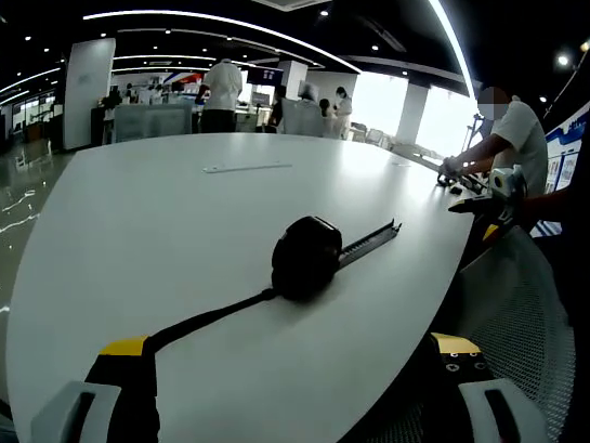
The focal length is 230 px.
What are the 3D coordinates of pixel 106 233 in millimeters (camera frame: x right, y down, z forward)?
(-306, 17, 279)

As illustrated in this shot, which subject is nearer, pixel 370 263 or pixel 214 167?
pixel 370 263

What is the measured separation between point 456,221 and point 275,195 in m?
0.53

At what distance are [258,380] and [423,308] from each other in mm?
231

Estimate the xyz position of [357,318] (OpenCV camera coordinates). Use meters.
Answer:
(0.071, 0.111, 0.239)

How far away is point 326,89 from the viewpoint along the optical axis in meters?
6.40

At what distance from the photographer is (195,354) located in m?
0.17

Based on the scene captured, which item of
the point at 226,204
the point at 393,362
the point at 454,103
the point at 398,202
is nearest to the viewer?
the point at 393,362

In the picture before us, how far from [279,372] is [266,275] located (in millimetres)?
127

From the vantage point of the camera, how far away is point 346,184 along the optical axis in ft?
2.05

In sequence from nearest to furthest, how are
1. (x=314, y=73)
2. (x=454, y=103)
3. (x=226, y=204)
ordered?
1. (x=226, y=204)
2. (x=454, y=103)
3. (x=314, y=73)

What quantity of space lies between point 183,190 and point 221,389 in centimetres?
40.1

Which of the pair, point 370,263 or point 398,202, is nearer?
point 370,263

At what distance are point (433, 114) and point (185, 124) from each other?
18.102 feet

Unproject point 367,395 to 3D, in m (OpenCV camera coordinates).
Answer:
(0.065, 0.159, 0.157)

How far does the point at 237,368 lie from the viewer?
0.17 m

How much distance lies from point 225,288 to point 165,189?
0.31 m

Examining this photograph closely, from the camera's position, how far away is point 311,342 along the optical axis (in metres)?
0.20

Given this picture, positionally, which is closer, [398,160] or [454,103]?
[398,160]

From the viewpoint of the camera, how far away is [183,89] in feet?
16.60

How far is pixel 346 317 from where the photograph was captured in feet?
0.78

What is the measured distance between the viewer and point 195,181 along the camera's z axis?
1.607 feet

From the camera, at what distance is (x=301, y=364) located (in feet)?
0.60
